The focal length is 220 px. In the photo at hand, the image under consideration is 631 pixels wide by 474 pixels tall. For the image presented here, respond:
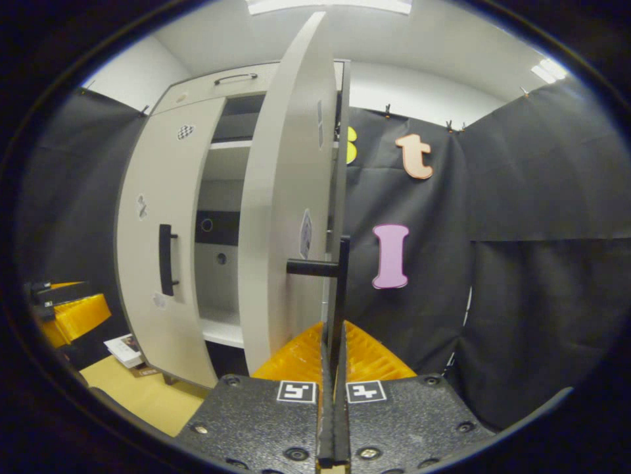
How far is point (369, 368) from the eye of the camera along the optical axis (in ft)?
0.24

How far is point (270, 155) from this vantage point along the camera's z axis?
0.10 metres

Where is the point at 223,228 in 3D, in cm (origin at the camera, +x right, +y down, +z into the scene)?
(-32.0, -3.6, 67.8)

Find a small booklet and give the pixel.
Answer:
(124, 349)

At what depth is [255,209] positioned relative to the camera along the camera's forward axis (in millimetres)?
105

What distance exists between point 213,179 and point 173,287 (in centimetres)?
44.2

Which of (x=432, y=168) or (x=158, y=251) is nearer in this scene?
(x=158, y=251)

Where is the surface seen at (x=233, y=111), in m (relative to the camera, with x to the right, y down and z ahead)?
(-0.220, -0.367, 0.423)

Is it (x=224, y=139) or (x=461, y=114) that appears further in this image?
(x=461, y=114)

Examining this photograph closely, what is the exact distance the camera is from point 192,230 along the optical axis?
352mm

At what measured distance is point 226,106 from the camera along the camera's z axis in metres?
0.39

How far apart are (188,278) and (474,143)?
1.32 m

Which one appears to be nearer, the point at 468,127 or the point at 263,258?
the point at 263,258

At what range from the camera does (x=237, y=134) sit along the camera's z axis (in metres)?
0.58

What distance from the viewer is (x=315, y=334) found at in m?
0.12

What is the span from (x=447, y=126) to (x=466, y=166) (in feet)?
1.03

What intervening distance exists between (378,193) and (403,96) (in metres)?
0.76

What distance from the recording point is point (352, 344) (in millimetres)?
98
